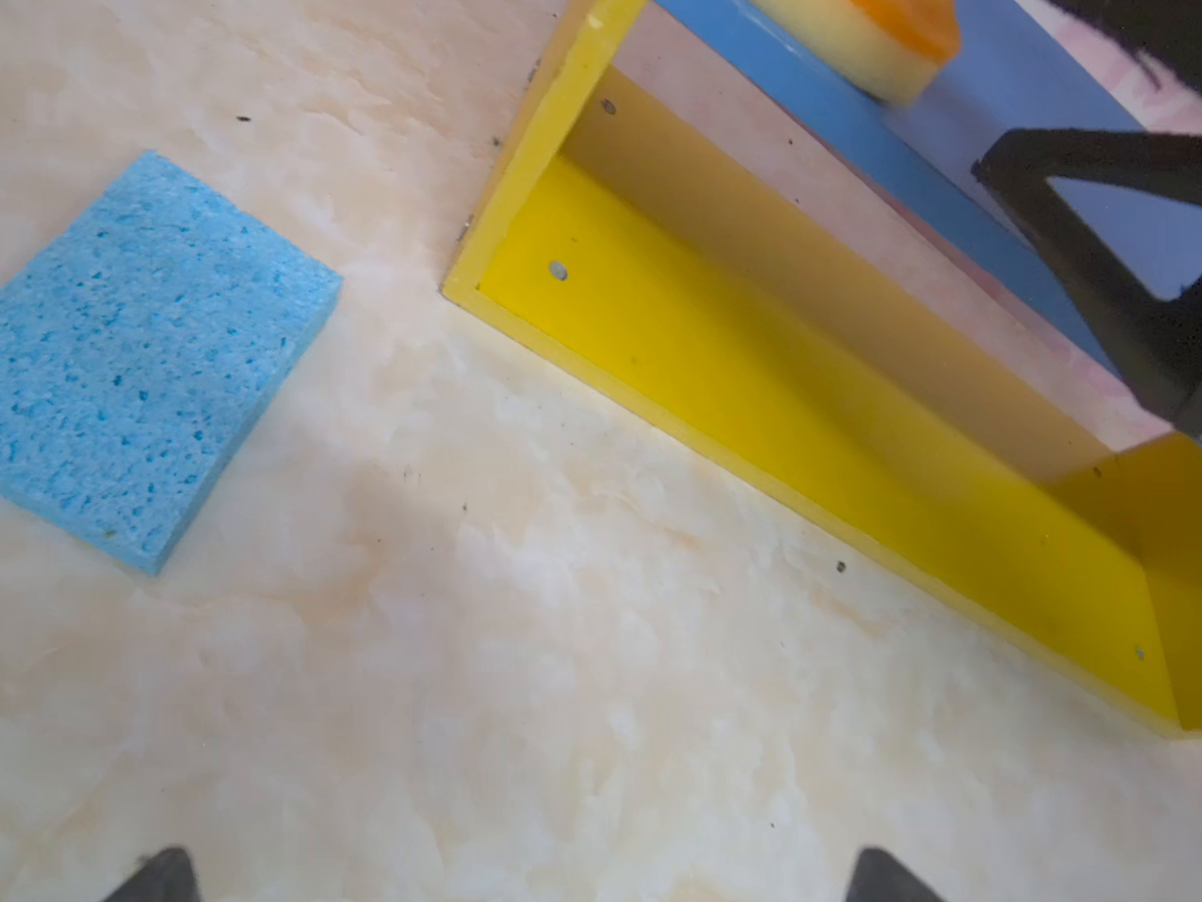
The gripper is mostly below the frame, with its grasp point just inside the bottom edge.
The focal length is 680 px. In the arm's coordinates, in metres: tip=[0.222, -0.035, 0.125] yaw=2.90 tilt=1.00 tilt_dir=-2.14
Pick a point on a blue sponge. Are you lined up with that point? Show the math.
Blue sponge: pixel (102, 383)
Where the gripper would land, going straight down: (317, 876)
Error right in the picture: about -0.080 m
Error up in the picture: about 0.121 m
Picture right, in the arm's axes = (cos(yaw), sin(yaw)) = (cos(2.90), sin(2.90)) = (-0.971, 0.239)
Picture up, in the arm's axes = (-sin(yaw), cos(yaw)) = (-0.239, -0.971)
Move = error right * picture right + error up * picture up = -0.080 * (-0.971, 0.239) + 0.121 * (-0.239, -0.971) = (0.049, -0.137) m
Target = tip + move = (0.222, -0.035) + (0.049, -0.137) = (0.271, -0.172) m
Distance to move = sqrt(0.049^2 + (-0.137)^2) = 0.145 m
Lined up (within 0.02 m)? 0.145 >= 0.02, so no
